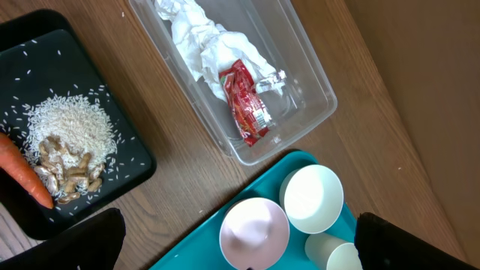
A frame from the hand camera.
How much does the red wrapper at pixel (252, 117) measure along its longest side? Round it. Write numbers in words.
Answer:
Thirteen centimetres
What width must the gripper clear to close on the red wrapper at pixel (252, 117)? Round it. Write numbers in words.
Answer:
Five centimetres
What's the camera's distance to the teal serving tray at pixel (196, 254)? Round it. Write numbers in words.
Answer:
Forty-one centimetres
